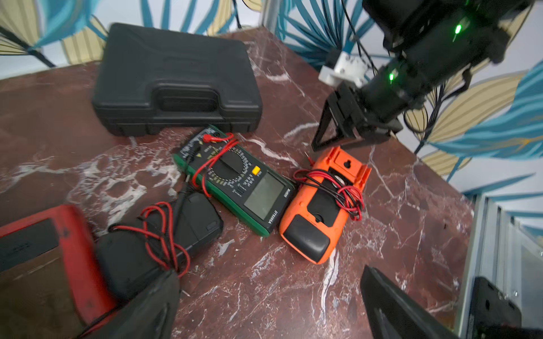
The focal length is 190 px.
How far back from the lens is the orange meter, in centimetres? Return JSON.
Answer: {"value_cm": 26}
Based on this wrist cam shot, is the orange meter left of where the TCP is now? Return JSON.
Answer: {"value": false}
